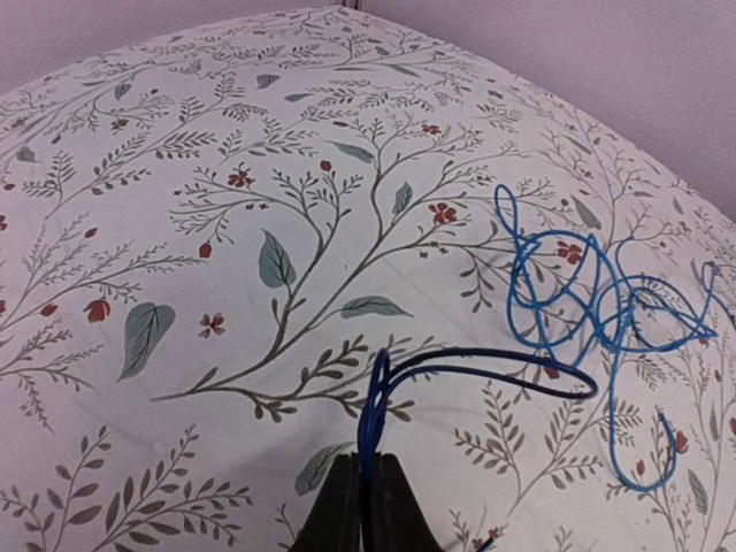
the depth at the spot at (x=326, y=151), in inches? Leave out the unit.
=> 8.6
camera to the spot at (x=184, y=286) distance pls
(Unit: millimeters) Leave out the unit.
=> 144
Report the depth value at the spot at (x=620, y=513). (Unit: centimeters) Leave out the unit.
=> 10.6
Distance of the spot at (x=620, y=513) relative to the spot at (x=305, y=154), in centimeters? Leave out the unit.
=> 23.0
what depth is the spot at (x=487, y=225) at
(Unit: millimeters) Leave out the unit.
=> 197
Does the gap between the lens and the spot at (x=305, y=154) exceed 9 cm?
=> Yep
